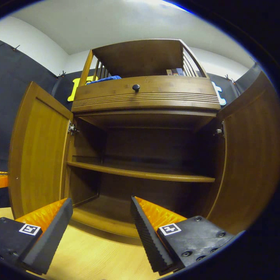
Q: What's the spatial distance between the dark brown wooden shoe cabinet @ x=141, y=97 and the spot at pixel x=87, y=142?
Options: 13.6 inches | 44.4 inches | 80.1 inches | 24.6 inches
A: 13.6 inches
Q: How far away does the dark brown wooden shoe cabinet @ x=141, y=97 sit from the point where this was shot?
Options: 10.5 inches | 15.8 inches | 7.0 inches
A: 15.8 inches
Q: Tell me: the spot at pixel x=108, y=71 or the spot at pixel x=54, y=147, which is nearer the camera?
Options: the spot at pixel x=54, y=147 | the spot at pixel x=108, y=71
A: the spot at pixel x=54, y=147
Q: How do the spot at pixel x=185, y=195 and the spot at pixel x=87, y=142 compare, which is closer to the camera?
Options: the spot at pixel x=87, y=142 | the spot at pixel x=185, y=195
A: the spot at pixel x=87, y=142
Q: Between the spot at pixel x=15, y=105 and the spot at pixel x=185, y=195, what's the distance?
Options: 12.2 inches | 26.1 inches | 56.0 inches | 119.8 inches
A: 56.0 inches
